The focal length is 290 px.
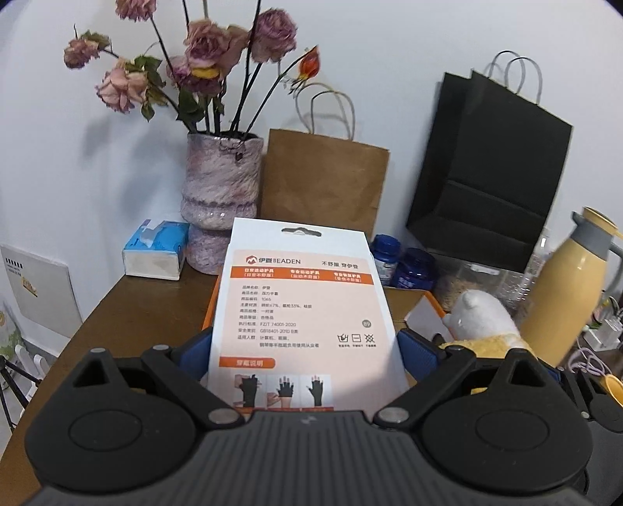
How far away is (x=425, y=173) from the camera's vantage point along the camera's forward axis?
488 millimetres

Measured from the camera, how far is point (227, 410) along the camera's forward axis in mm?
61

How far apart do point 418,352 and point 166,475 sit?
0.365 ft

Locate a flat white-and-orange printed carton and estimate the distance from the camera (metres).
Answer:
(300, 311), 0.141 metres

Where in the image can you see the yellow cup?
(611, 383)

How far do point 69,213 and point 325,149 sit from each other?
65.1 cm

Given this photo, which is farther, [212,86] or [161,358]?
[212,86]

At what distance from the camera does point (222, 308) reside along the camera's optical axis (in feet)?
0.442

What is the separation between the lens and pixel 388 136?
49.0 cm

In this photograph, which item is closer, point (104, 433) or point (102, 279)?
point (104, 433)

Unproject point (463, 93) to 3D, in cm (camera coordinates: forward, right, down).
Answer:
(37.3, 25.3, -27.3)

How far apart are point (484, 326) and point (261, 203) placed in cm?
42.3

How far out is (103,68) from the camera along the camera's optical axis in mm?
397

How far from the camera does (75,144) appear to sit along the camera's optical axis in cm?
47.0

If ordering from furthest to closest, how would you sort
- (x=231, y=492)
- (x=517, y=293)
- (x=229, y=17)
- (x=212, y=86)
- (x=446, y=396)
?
(x=517, y=293) → (x=229, y=17) → (x=212, y=86) → (x=446, y=396) → (x=231, y=492)

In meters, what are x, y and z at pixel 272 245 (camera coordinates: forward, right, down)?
(0.172, -0.022, -0.008)

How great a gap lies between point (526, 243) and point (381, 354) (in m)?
0.513

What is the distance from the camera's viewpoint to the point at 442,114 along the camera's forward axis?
16.97 inches

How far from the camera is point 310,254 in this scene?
0.566 feet
